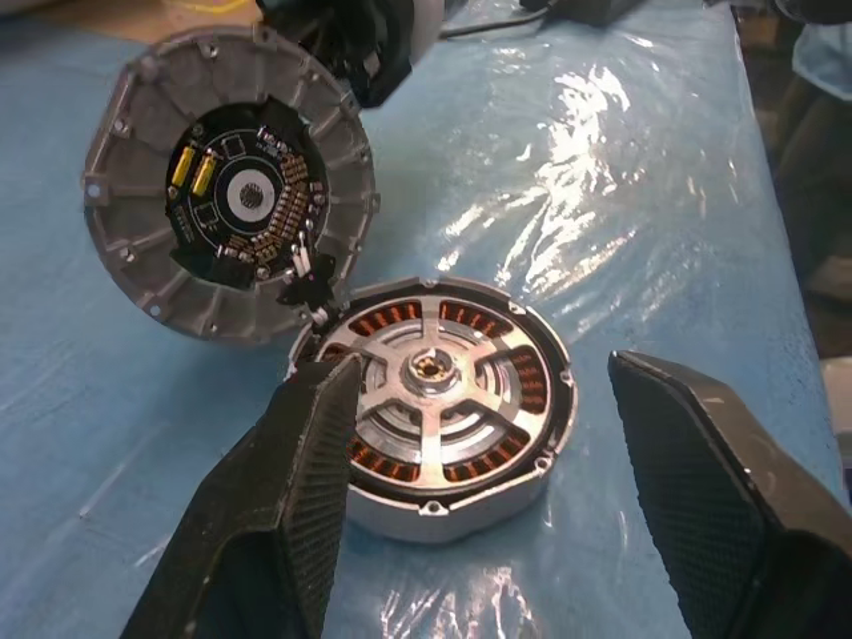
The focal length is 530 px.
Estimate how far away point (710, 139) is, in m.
0.39
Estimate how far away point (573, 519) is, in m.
0.18
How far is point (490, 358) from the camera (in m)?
0.18
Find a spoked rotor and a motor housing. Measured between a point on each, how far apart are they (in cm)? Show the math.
Spoked rotor: at (429, 381), depth ≈ 17.4 cm
Motor housing: at (439, 406), depth ≈ 16.8 cm
Gap in the image plane ≈ 0.8 cm
Depth gap = 17.4 - 16.8 = 0.6 cm
Total distance = sqrt(gap in the image plane^2 + depth gap^2) = sqrt(0.8^2 + 0.6^2) = 1.0 cm
